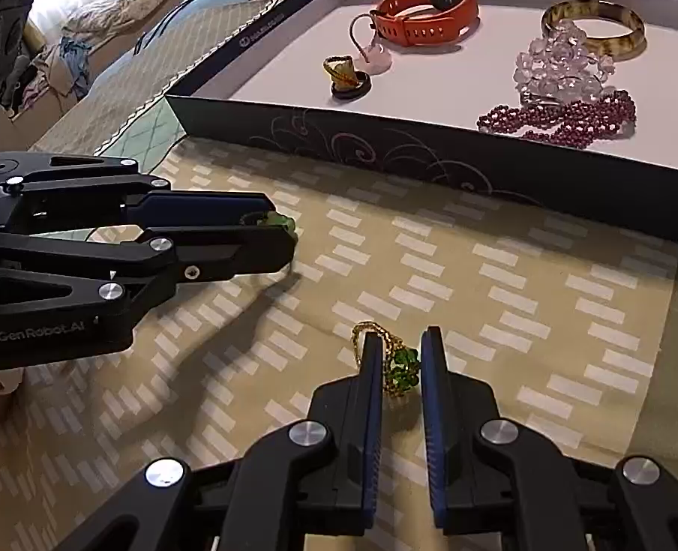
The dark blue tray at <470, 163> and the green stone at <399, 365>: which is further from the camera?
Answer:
It's the dark blue tray.
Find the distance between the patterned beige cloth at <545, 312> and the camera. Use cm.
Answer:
It's roughly 13.2 cm from the lens.
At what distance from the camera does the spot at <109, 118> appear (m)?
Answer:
It's 0.352 m away.
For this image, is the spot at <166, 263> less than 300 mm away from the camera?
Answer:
yes
